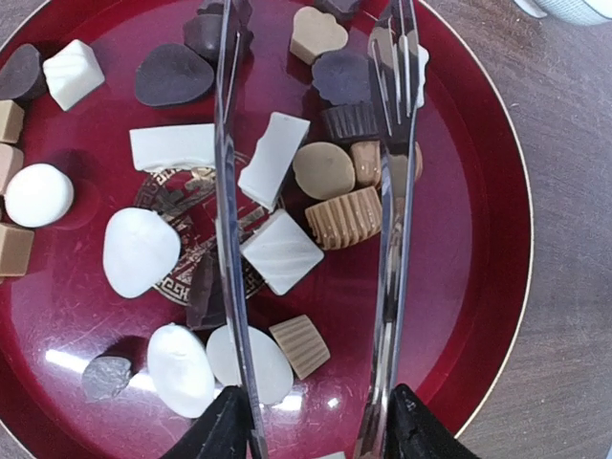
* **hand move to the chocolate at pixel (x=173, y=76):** left by 6 centimetres, up by 10 centimetres, forward by 7 centimetres
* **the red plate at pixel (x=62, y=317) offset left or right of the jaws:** left by 12 centimetres
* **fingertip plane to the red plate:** 3 centimetres
